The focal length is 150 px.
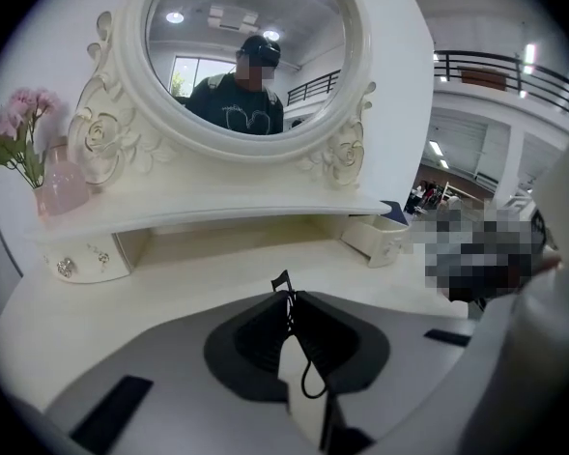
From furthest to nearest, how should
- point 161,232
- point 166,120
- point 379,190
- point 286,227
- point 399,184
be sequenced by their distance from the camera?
1. point 399,184
2. point 379,190
3. point 286,227
4. point 161,232
5. point 166,120

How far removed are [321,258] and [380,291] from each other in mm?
120

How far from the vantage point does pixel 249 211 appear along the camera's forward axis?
0.189 m

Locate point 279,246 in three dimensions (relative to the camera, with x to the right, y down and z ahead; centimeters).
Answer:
(-0.9, 3.8, 28.5)

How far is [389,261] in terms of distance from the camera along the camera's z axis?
0.262 m

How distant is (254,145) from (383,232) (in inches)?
11.04

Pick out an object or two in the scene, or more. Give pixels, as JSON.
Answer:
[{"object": "thin black looped cord", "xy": [280, 281]}]

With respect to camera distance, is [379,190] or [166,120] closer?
[166,120]

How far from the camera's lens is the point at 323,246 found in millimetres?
306

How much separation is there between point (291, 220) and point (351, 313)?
316mm

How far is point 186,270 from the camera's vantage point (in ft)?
0.629

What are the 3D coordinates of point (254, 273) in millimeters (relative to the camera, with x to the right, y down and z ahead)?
(-45, 71, 215)

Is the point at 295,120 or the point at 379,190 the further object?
the point at 379,190

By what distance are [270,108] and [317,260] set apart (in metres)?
0.318

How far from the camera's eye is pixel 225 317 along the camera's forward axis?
63 mm

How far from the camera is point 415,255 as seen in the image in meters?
0.323

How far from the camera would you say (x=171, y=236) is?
246 millimetres

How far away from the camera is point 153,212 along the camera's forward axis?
0.451 ft
